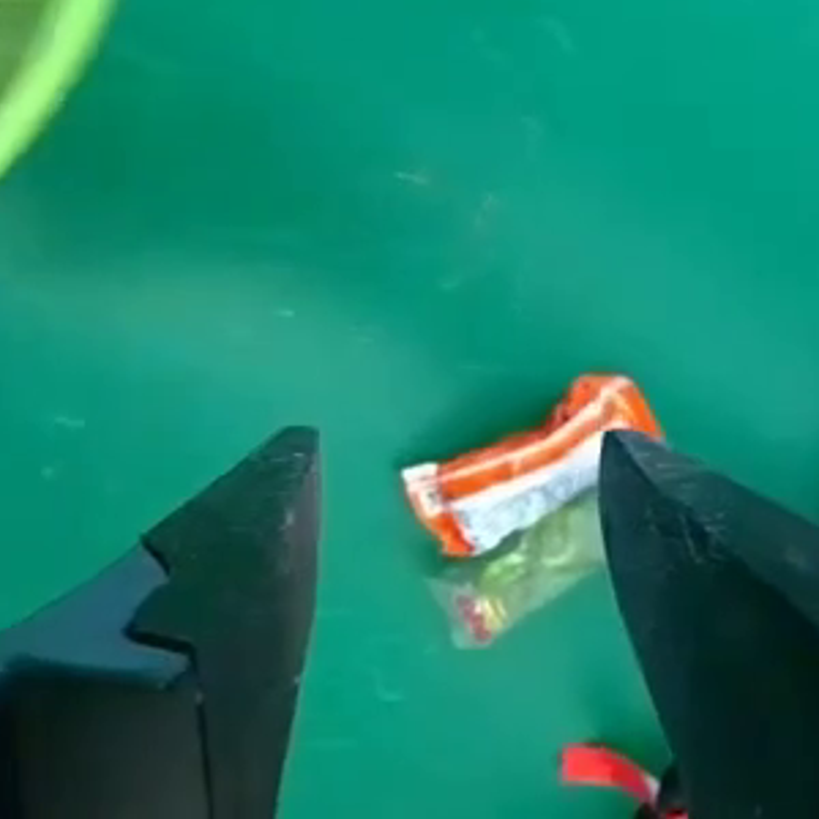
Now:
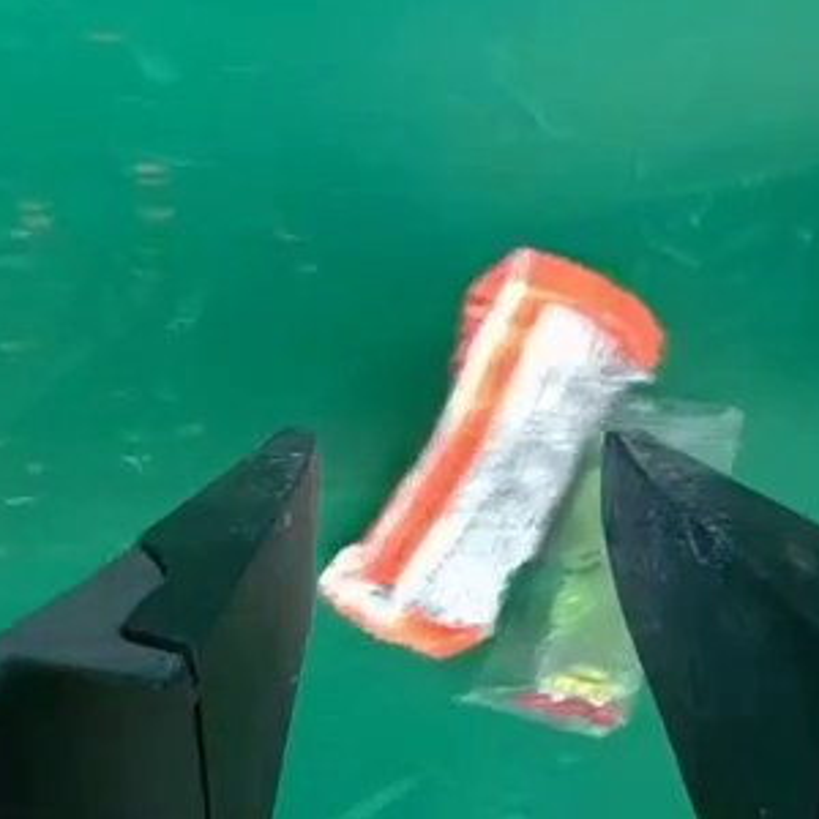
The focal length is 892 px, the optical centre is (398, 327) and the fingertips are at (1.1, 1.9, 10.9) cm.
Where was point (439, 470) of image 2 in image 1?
[527, 458]
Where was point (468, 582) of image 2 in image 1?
[498, 520]
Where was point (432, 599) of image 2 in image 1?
[476, 517]
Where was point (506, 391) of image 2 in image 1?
[586, 440]
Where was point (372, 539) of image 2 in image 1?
[456, 466]
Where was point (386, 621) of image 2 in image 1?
[429, 512]
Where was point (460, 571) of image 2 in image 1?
[499, 512]
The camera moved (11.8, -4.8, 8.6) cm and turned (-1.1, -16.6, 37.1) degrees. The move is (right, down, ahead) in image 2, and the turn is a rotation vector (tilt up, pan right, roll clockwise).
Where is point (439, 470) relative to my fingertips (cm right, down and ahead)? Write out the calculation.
Match in image 1: (527, 458)
Lens distortion: small
Without the rotation = (527, 458) rotated by (1.1, 16.6, -37.1) degrees = (847, 253)
Disparity in x = 847 − 439 = 408 px
Pixels from centre = 847 − 398 = 449 px
Depth = (focal length × move right − pixels from centre × move ahead) ÷ disparity = (892 × 11.8 − 449 × 8.6) ÷ 408 = (10525.6 − 3861.4) ÷ 408 = 6664.2 ÷ 408 = 16.3 cm
Right of the camera = (x − centre x) × depth ÷ focal length = (439 − 398) × 16.3 ÷ 892 = 0.7 cm
Down from the camera = (y − centre y) × depth ÷ focal length = (470 − 327) × 16.3 ÷ 892 = 2.6 cm
Offset = (right, down, depth) − fingertips = (0.7, 2.6, 16.3) − (1.1, 1.9, 10.9) = (-0.4, 0.7, 5.4) cm
Would the fingertips close on that exact spot? no
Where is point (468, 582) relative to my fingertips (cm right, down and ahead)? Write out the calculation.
Match in image 1: (498, 520)
Lens distortion: small
Without the rotation = (498, 520) rotated by (1.1, 16.6, -37.1) degrees = (861, 326)
Disparity in x = 861 − 468 = 393 px
Pixels from centre = 861 − 398 = 463 px
Depth = (focal length × move right − pixels from centre × move ahead) ÷ disparity = (892 × 11.8 − 463 × 8.6) ÷ 393 = (10525.6 − 3981.8) ÷ 393 = 6543.8 ÷ 393 = 16.7 cm
Right of the camera = (x − centre x) × depth ÷ focal length = (468 − 398) × 16.7 ÷ 892 = 1.3 cm
Down from the camera = (y − centre y) × depth ÷ focal length = (582 − 327) × 16.7 ÷ 892 = 4.8 cm
Offset = (right, down, depth) − fingertips = (1.3, 4.8, 16.7) − (1.1, 1.9, 10.9) = (0.2, 2.9, 5.8) cm
Would the fingertips close on that exact spot? no
